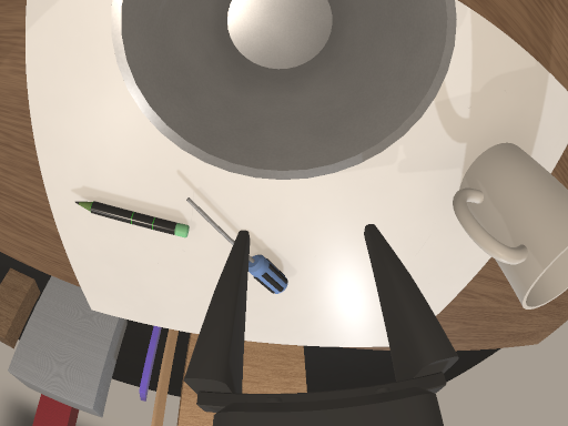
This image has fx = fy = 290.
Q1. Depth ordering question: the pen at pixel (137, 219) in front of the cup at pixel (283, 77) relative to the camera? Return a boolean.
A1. False

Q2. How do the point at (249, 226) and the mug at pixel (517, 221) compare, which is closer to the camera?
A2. mug at pixel (517, 221)

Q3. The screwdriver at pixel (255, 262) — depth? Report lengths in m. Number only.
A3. 0.23

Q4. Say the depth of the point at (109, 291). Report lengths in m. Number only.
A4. 0.27

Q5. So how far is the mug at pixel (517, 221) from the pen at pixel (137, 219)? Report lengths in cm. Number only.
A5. 27

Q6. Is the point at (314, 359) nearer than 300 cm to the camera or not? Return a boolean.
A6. True

